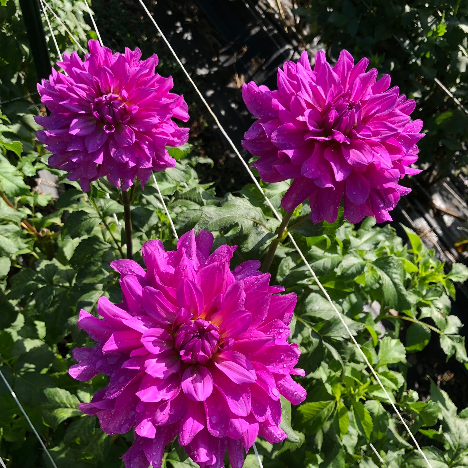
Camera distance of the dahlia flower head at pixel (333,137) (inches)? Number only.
21.6
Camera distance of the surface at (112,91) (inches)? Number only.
24.9
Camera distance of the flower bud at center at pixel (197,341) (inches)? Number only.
18.9
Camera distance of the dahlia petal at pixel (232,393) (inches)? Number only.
18.8
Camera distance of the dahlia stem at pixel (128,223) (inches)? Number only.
27.2
